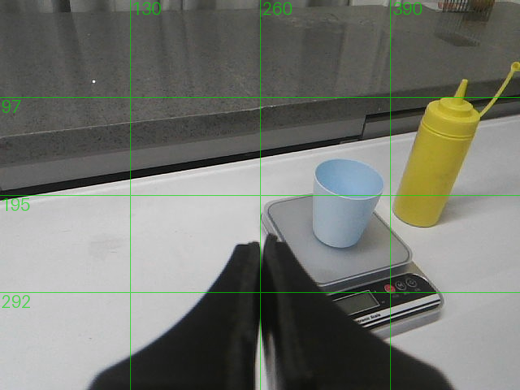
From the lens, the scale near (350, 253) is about 456 mm away.
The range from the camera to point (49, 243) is 486 mm.
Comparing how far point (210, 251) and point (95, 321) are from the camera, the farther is point (210, 251).
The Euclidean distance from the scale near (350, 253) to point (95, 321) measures 280 mm.
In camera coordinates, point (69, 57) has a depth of 724 mm.
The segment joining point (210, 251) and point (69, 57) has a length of 476 mm.
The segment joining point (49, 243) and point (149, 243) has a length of 118 mm.
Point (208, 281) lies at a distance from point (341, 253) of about 155 mm.
